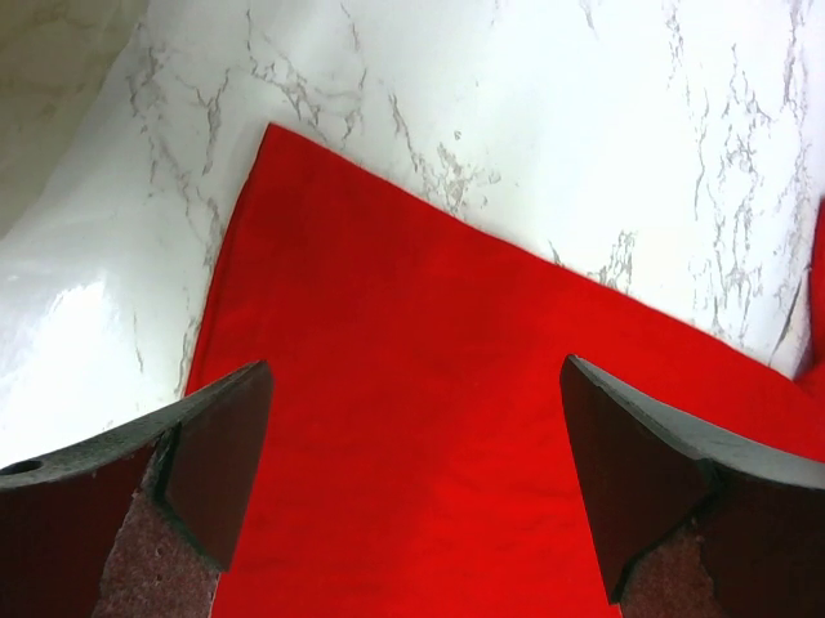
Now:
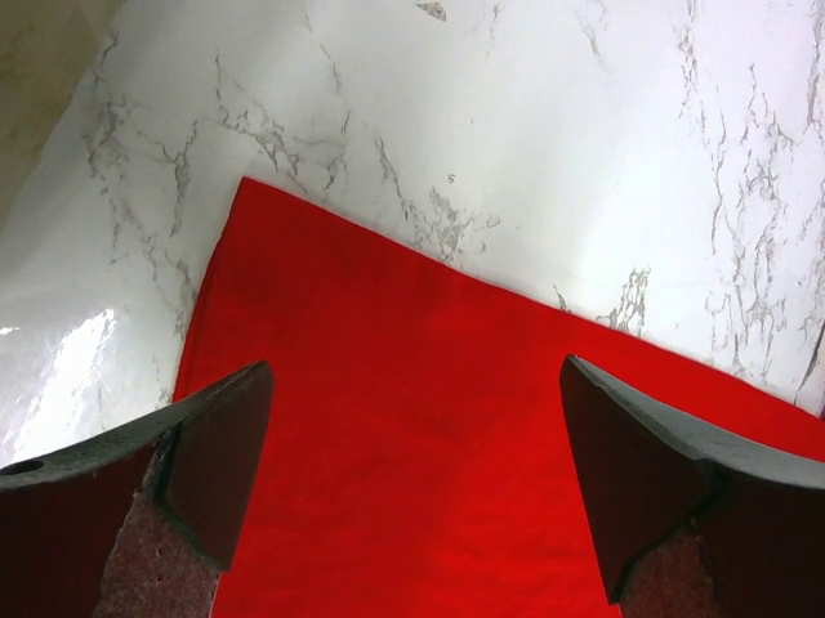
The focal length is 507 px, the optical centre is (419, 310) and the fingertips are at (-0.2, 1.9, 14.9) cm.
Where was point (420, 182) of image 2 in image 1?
[429, 137]
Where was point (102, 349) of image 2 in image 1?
[138, 276]
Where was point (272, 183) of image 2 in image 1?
[295, 130]
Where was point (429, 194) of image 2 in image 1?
[437, 149]
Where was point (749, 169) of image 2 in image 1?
[730, 142]
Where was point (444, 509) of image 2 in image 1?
[443, 444]
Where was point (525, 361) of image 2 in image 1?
[522, 310]
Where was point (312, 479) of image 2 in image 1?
[324, 408]
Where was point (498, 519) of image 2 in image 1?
[494, 458]
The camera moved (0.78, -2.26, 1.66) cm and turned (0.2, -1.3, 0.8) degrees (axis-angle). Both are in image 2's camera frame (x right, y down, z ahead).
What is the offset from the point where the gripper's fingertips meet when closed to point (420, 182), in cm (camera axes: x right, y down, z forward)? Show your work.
Match in image 1: (429, 137)
Lens distortion: small
With the camera's turn undone = (429, 137) rotated by (-0.2, 1.3, -0.8) degrees = (438, 139)
Disparity in y = 139 − 182 = -43 px
Pixels from centre = 139 − 310 = -171 px
Depth = (focal length × move down − pixels from centre × move ahead) ÷ disparity = (507 × (-2.26) − (-171) × 1.66) ÷ (-43) = (-1145.82 − (-283.86)) ÷ (-43) = -861.96 ÷ (-43) = 20.0 cm
Right of the camera = (x − centre x) × depth ÷ focal length = (420 − 419) × 20.0 ÷ 507 = 0.0 cm
Down from the camera = (y − centre y) × depth ÷ focal length = (182 − 310) × 20.0 ÷ 507 = -5.0 cm
Offset = (right, down, depth) − fingertips = (0.0, -5.0, 20.0) − (-0.2, 1.9, 14.9) = (0.2, -6.9, 5.1) cm
Between the fingers? no
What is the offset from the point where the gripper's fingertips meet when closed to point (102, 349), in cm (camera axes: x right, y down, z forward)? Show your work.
Match in image 1: (138, 276)
Lens distortion: small
With the camera's turn undone = (138, 276) rotated by (-0.2, 1.3, -0.8) degrees = (152, 282)
Disparity in y = 282 − 349 = -67 px
Pixels from centre = 282 − 310 = -28 px
Depth = (focal length × move down − pixels from centre × move ahead) ÷ disparity = (507 × (-2.26) − (-28) × 1.66) ÷ (-67) = (-1145.82 − (-46.48)) ÷ (-67) = -1099.34 ÷ (-67) = 16.4 cm
Right of the camera ≈ -10.4 cm
Down from the camera ≈ 1.3 cm
Offset = (right, down, depth) − fingertips = (-10.4, 1.3, 16.4) − (-0.2, 1.9, 14.9) = (-10.2, -0.6, 1.5) cm
Between the fingers? no
